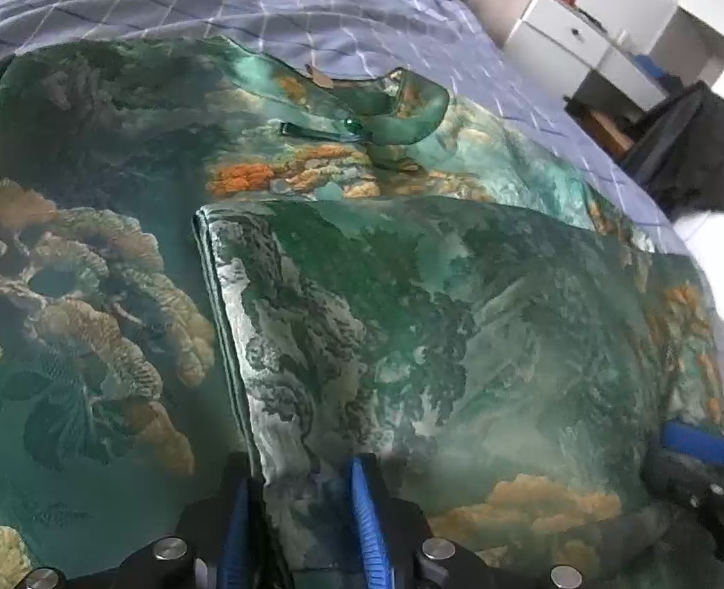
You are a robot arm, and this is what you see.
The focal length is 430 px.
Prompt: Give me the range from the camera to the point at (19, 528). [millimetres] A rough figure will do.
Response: 56

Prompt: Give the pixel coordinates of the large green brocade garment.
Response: (37, 331)

